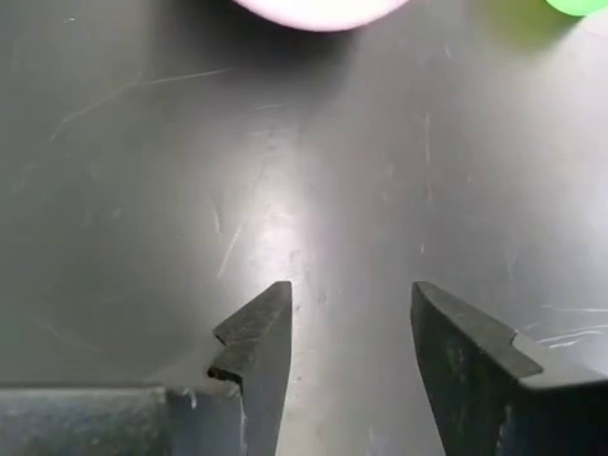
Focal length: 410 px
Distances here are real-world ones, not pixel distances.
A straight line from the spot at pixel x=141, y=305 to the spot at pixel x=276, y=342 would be 6.3 inches long.
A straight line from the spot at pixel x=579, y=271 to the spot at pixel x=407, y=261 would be 6.5 inches long.
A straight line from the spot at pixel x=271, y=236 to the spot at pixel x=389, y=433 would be 5.6 inches long.
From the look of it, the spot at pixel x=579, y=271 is 13.1 inches from the camera.
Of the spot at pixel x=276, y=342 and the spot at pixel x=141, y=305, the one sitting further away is the spot at pixel x=141, y=305.
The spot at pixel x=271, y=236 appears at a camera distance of 9.8 inches.
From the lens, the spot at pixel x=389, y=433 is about 9.9 inches away.
